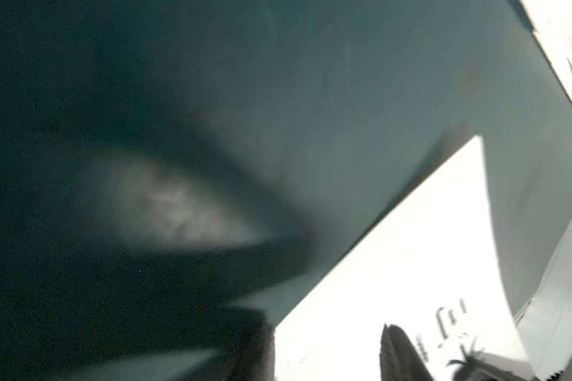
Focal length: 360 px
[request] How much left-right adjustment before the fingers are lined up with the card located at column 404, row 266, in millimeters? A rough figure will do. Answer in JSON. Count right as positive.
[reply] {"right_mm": 29}
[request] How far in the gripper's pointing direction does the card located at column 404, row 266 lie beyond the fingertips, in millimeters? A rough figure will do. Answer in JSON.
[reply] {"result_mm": 42}
